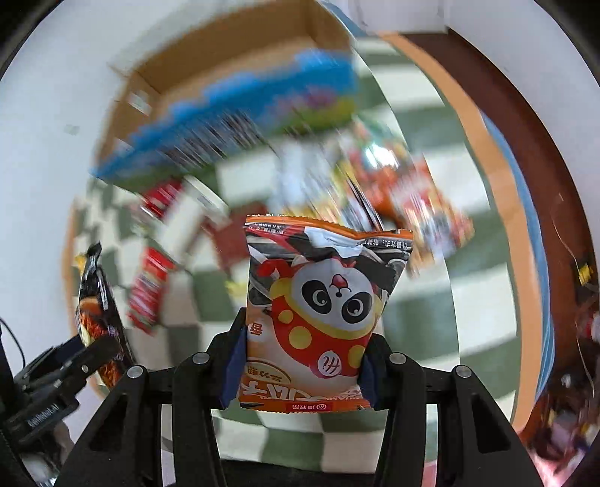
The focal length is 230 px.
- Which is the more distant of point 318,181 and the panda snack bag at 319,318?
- point 318,181
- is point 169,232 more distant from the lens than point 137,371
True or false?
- true
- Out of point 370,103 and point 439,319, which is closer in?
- point 439,319
